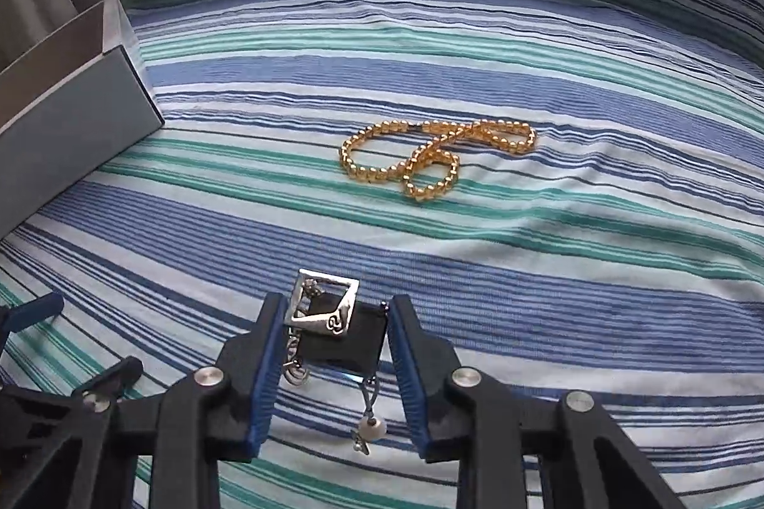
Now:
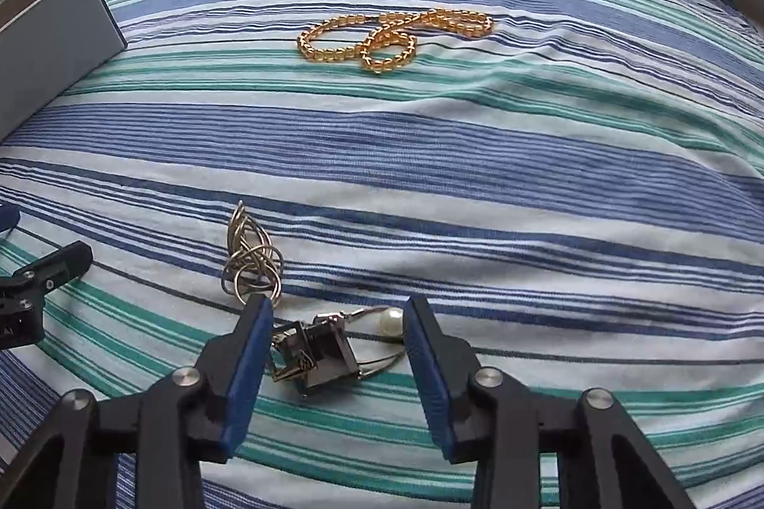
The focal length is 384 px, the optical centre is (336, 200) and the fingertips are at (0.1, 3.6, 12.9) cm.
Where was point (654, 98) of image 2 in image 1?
[686, 227]
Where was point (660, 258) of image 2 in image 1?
[658, 403]
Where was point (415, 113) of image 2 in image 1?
[452, 258]
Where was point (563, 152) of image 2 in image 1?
[587, 300]
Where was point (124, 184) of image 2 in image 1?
[169, 298]
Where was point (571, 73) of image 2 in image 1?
[608, 205]
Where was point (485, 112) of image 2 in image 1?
[520, 255]
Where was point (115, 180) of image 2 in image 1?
[161, 291]
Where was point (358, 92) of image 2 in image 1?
[399, 224]
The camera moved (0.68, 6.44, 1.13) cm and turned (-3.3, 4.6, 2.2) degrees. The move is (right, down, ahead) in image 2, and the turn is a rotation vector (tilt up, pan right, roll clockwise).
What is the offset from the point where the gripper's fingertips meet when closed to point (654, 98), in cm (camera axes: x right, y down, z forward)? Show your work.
Match in image 1: (686, 227)
Lens distortion: too large to triangulate
Depth by eye ≈ 17.9 cm
Right of the camera ≈ 20.7 cm
Down from the camera ≈ -6.7 cm
From the fingertips = (right, down, depth) - fingertips = (20.7, -6.7, 17.9) - (0.1, 3.6, 12.9) = (20.6, -10.3, 5.0) cm
Is that point where the fingertips would close? no
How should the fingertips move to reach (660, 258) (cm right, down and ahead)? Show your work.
Match in image 1: (658, 403)
Lens distortion: too large to triangulate
Depth by eye ≈ 13.3 cm
Right of the camera ≈ 15.5 cm
Down from the camera ≈ 2.8 cm
From the fingertips = (right, down, depth) - fingertips = (15.5, 2.8, 13.3) - (0.1, 3.6, 12.9) = (15.4, -0.8, 0.4) cm
Is that point where the fingertips would close? no
